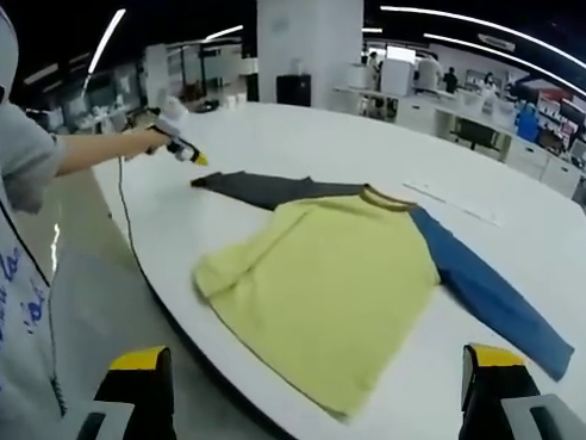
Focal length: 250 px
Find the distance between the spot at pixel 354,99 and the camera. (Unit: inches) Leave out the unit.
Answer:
125.4
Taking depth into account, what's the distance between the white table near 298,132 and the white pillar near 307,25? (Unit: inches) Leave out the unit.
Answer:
93.3
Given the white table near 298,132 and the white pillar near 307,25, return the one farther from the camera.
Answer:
white pillar
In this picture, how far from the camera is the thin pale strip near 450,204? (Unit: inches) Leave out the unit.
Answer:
20.5
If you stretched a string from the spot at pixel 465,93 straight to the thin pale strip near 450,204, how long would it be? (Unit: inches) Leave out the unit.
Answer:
80.2
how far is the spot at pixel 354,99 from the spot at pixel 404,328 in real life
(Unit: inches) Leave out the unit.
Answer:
138.1
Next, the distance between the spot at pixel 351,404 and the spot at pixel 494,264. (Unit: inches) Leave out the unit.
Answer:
14.5
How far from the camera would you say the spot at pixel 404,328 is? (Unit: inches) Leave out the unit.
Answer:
11.0
